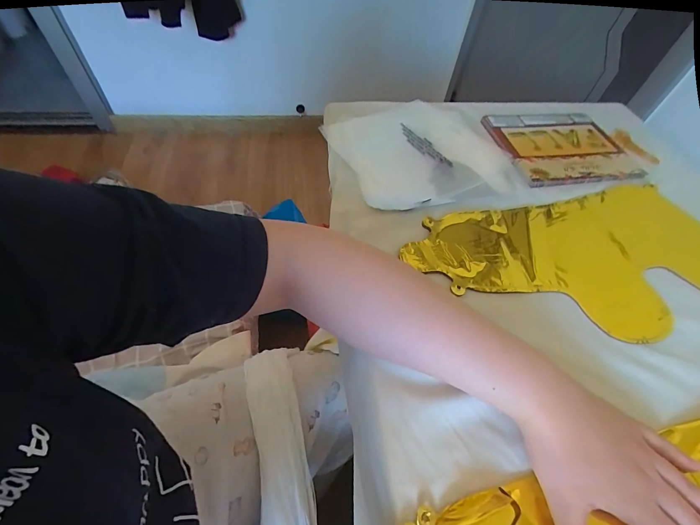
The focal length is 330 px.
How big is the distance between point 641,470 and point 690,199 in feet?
1.525

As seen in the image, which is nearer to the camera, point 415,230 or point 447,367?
point 447,367

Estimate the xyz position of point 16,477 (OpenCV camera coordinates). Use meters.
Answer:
(-0.175, 0.113, 0.172)

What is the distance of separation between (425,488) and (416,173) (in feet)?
1.232

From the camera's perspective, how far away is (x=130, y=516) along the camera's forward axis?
220 mm

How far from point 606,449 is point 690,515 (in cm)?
7.4

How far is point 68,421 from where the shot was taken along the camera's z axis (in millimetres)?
205

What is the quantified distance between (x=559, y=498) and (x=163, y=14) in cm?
154.5

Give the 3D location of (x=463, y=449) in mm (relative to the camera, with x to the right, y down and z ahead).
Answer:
(90, 148, 259)

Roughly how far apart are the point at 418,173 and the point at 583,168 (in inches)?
10.01

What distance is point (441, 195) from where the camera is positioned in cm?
42.8

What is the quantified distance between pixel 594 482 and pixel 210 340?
602 millimetres

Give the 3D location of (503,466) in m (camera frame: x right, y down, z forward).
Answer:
(0.119, 0.159, 0.255)

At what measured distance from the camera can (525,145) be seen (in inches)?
20.40

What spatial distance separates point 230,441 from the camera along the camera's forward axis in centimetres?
41.8

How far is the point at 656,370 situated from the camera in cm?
30.9

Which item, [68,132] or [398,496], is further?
[68,132]

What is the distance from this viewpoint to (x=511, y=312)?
33.6cm

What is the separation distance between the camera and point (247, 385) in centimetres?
46.9

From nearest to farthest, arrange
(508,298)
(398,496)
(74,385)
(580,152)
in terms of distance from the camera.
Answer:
(74,385)
(398,496)
(508,298)
(580,152)

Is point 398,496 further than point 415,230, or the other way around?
point 415,230

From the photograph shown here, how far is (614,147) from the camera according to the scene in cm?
53.1

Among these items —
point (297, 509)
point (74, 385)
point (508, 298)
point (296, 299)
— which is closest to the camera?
point (74, 385)
